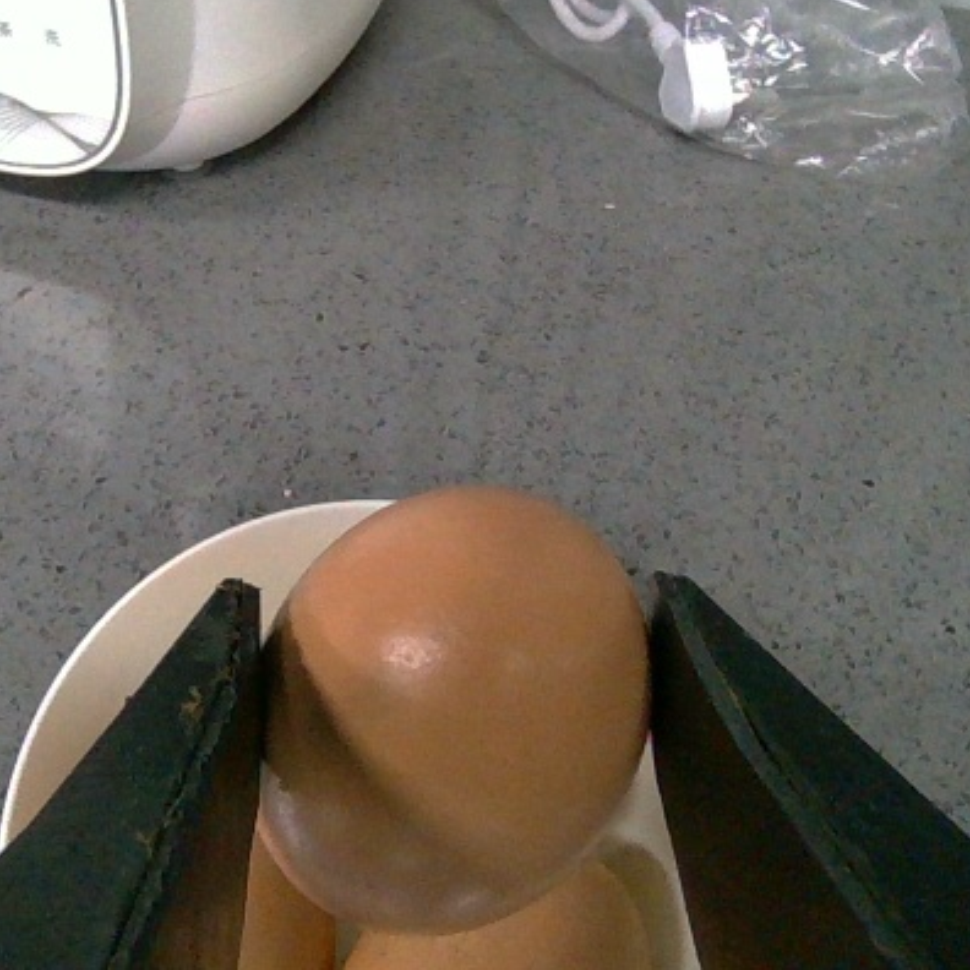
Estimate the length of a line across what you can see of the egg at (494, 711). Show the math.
True size ≈ 3.6 cm
Endpoints: (268, 704), (648, 716)
Size in pixels = √((648 - 268)² + (716 - 704)²) = 380 px
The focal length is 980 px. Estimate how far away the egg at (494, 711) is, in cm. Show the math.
Distance from the camera = focal length × true size / size in pixels = 980 × 3.6 / 380 = 9.3 cm
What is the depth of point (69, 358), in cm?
28.7
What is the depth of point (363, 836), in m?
0.090
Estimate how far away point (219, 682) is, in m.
0.081
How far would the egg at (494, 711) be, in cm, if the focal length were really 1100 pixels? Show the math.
Distance from the camera = focal length × true size / size in pixels = 1100 × 3.6 / 380 = 10.4 cm
